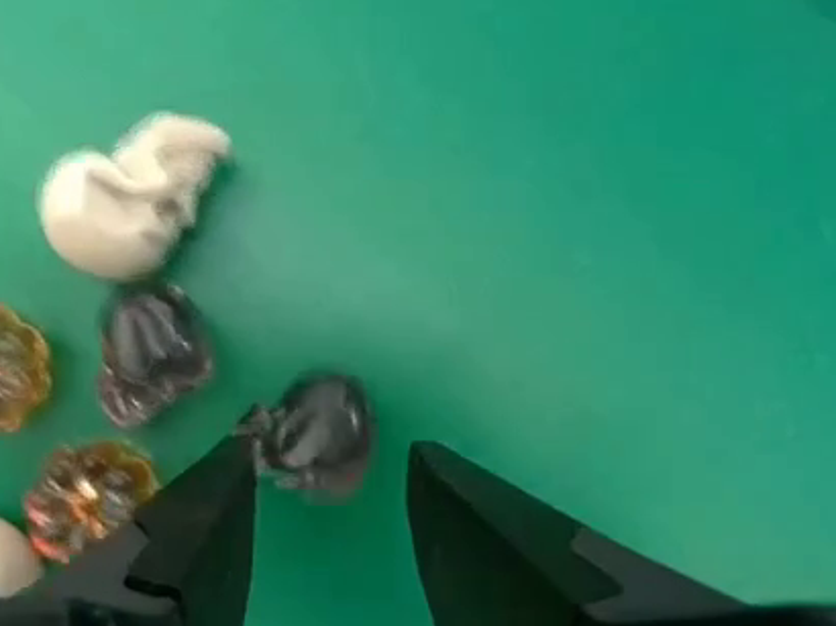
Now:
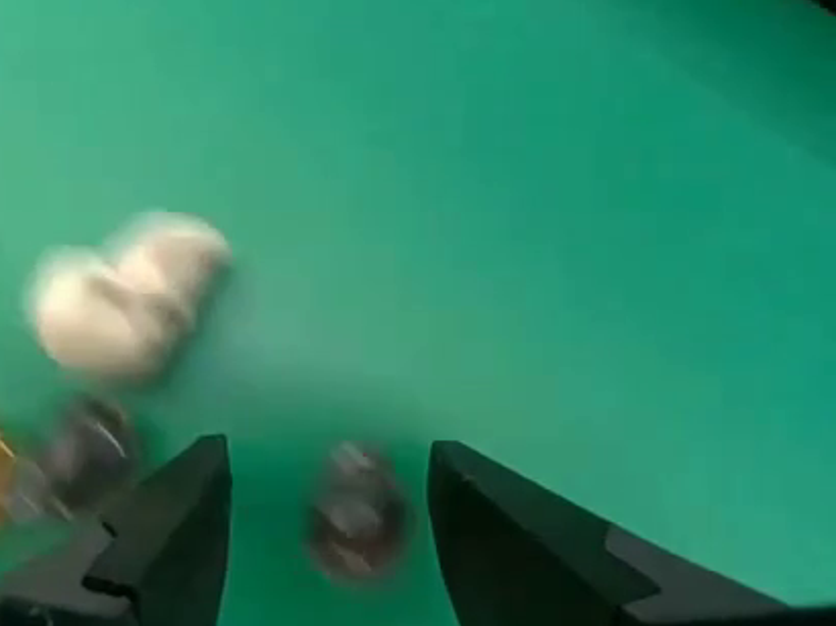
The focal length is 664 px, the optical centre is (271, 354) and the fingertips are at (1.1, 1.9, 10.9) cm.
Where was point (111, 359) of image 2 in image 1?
[120, 263]
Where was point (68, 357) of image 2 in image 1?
[80, 257]
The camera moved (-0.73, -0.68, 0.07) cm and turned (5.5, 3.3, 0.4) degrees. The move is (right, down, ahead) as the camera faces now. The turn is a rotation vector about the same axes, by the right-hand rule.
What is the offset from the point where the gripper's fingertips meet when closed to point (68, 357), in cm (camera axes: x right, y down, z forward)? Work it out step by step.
Match in image 1: (80, 257)
Lens distortion: small
Without the rotation = (80, 257) rotated by (-5.5, -3.3, -0.4) degrees = (39, 322)
Shift in y = 322 − 357 = -35 px
Pixels from centre = 322 − 354 = -32 px
Depth = (focal length × move down − pixels from centre × move ahead) ÷ shift = (664 × (-0.68) − (-32) × 0.07) ÷ (-35) = (-451.52 − (-2.24)) ÷ (-35) = -449.28 ÷ (-35) = 12.8 cm
Right of the camera = (x − centre x) × depth ÷ focal length = (68 − 271) × 12.8 ÷ 664 = -3.9 cm
Down from the camera = (y − centre y) × depth ÷ focal length = (357 − 354) × 12.8 ÷ 664 = 0.1 cm
Offset = (right, down, depth) − fingertips = (-3.9, 0.1, 12.8) − (1.1, 1.9, 10.9) = (-5.0, -1.8, 1.9) cm
Between the fingers? no
